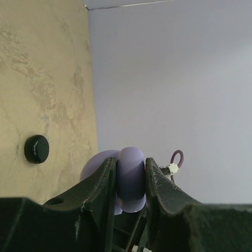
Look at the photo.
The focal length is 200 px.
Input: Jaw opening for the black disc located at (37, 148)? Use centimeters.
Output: 4.2 cm
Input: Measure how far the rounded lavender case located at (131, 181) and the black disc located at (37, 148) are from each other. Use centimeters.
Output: 25.5 cm
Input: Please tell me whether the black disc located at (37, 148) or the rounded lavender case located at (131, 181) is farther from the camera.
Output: the black disc
